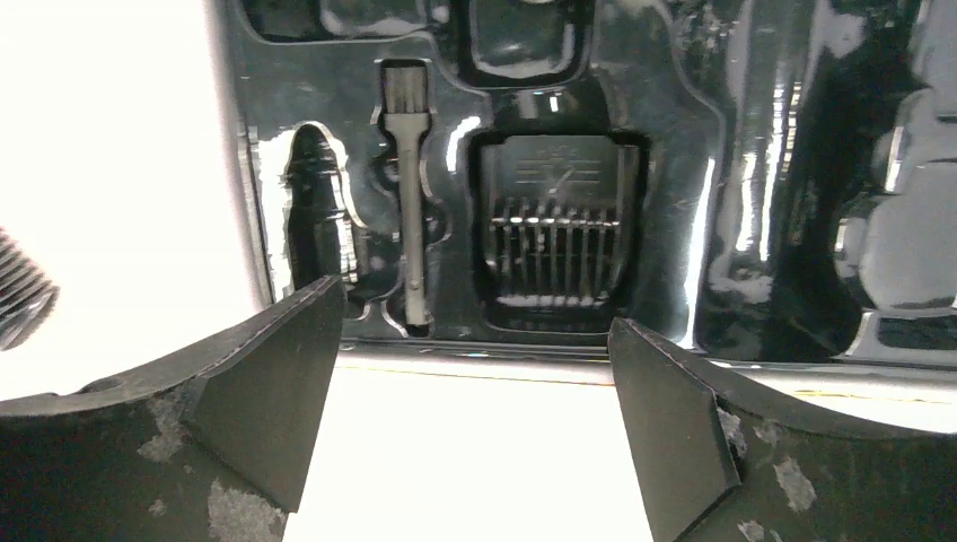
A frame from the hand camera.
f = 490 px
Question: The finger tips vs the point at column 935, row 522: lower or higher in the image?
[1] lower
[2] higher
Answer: 2

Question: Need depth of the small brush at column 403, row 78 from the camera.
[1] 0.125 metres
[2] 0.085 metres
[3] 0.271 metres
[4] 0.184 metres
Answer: 4

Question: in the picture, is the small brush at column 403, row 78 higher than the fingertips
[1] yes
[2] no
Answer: 1

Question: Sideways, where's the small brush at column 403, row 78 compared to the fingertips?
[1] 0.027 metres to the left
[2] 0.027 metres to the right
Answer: 1

